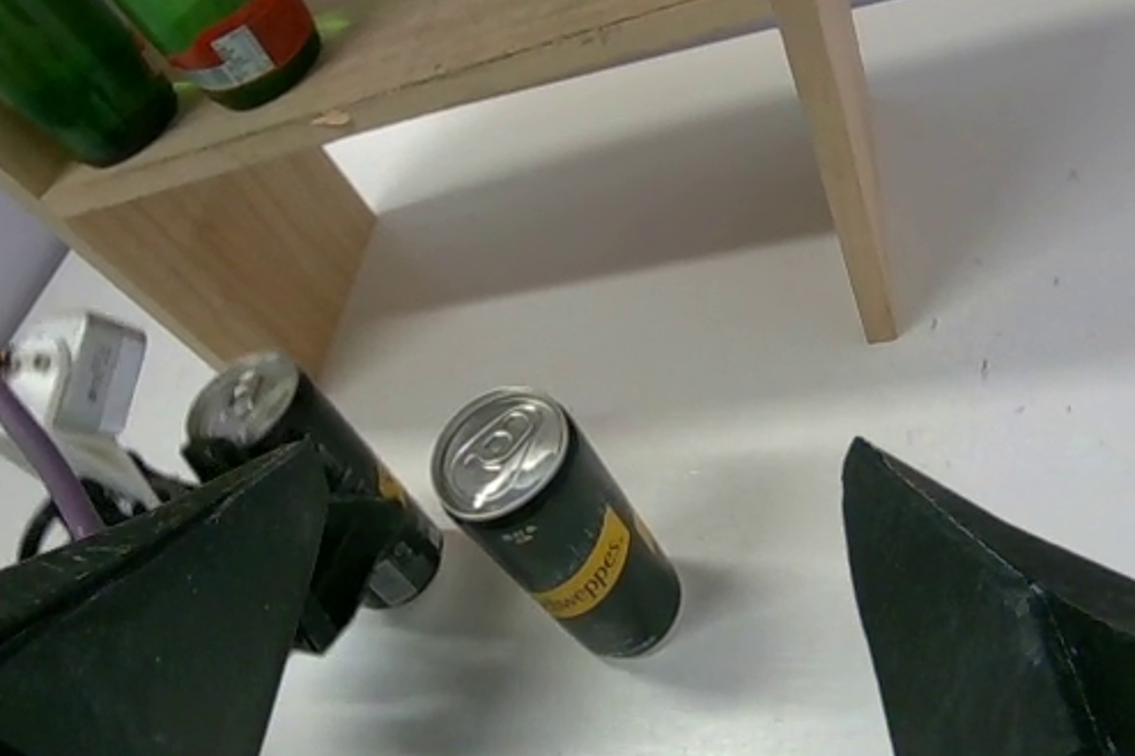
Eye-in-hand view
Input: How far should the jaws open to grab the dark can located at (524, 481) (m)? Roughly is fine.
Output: about 0.05 m
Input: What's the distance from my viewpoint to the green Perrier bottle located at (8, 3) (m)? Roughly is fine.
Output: about 0.38 m
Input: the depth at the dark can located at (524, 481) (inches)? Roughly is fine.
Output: about 12 in
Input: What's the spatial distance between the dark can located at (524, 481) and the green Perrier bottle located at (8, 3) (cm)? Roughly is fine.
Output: about 30 cm
